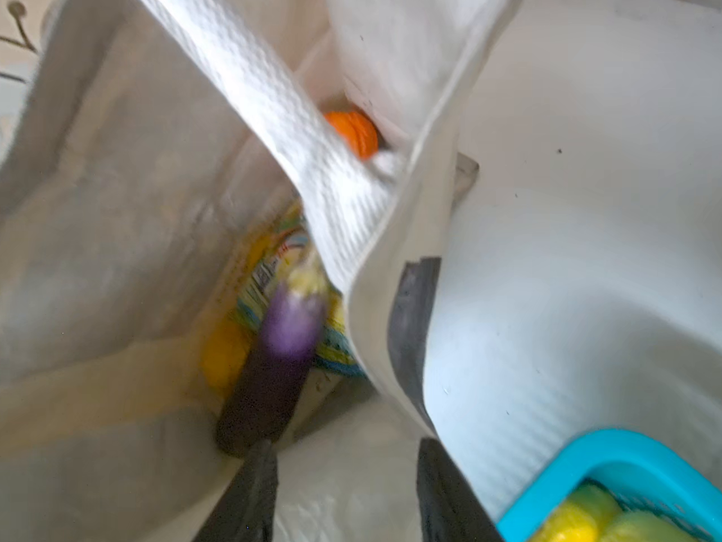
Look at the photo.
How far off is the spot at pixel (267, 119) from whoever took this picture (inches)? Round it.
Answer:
About 4 inches.
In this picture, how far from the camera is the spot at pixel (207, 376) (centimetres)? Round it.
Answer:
Depth: 32 centimetres.
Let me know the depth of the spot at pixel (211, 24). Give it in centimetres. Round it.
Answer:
10 centimetres from the camera.
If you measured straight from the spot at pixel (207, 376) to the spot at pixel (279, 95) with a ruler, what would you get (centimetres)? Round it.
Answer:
Around 27 centimetres, point to point.
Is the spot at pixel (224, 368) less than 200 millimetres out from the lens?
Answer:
No
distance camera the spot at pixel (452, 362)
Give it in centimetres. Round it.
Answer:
Roughly 32 centimetres from the viewpoint.
